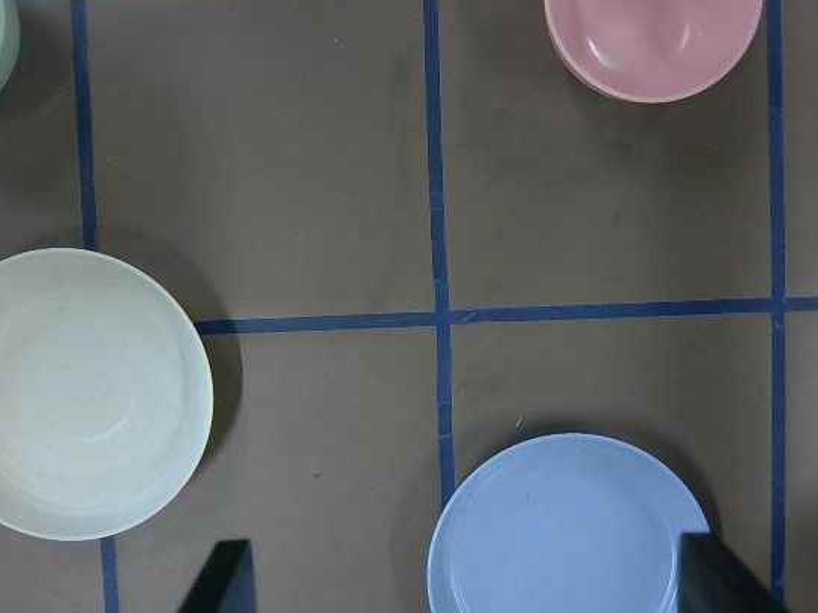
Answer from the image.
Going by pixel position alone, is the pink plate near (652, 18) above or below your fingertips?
Above.
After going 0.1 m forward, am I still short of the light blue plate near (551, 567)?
Yes.
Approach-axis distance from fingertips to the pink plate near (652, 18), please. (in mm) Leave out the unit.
343
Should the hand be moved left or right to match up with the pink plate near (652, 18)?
right
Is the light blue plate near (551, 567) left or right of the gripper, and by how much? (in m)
right 0.087
